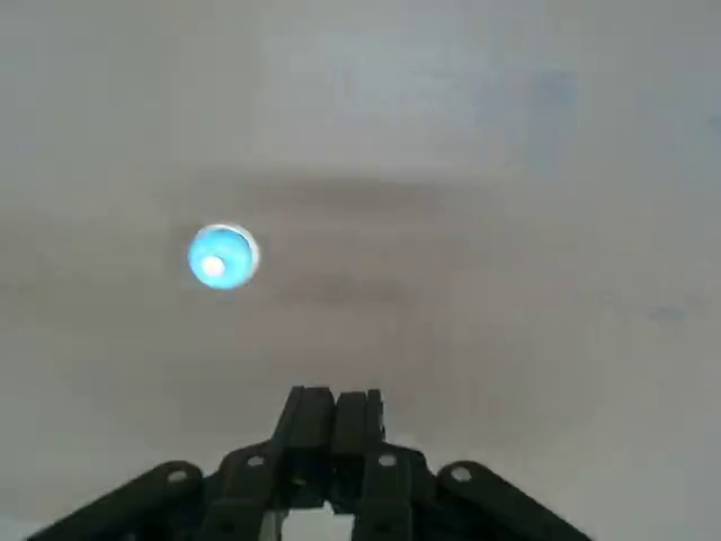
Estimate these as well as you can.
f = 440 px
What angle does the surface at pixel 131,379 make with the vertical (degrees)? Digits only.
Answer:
90
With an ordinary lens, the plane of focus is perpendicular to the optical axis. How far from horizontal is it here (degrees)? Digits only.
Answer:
19
